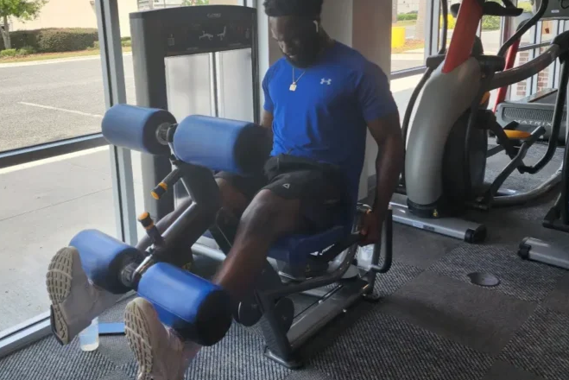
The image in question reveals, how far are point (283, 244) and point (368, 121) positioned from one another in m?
0.58

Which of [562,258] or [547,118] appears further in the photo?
[547,118]

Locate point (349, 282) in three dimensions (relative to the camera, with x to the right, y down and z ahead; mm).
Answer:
(291, 418, 2541)

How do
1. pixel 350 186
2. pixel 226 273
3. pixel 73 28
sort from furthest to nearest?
pixel 73 28
pixel 350 186
pixel 226 273

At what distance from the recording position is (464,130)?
330cm

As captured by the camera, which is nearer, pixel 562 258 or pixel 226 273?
pixel 226 273

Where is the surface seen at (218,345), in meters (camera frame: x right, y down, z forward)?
(-0.26, 0.63, 2.25)

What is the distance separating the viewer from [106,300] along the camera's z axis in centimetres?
175

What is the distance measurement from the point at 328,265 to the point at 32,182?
9.50 ft

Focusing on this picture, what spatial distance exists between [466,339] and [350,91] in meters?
1.10

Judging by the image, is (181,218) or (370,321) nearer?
(181,218)

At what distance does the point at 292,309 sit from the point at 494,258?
1.39m

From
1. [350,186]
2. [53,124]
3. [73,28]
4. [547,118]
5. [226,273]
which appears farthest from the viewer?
[547,118]

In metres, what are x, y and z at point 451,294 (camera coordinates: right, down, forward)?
(0.77, 0.48, 2.64)

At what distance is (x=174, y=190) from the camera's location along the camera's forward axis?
2.75 m

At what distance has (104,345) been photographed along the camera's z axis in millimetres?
2246

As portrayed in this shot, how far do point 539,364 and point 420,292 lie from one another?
2.12 ft

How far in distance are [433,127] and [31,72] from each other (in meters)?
2.13

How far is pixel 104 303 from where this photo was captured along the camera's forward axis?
1746 mm

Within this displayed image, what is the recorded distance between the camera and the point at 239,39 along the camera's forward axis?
2.70 metres

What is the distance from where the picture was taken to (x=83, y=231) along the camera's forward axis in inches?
69.2

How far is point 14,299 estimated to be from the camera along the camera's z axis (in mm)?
2618

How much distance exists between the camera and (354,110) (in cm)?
210
